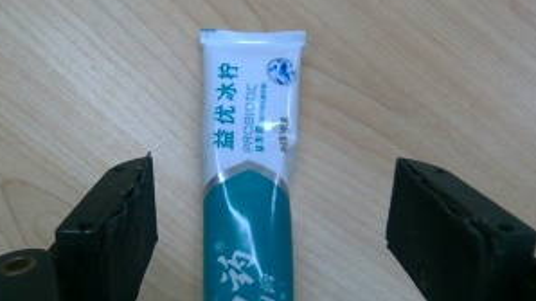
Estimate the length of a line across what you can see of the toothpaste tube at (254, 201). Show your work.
Real size ≈ 3.1 cm
Edge pixels: (204, 201), (288, 201)
Apparent size = 288 - 204 = 84 px
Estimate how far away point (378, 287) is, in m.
0.157
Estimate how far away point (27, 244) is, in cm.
14.8
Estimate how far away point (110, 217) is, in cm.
7.1
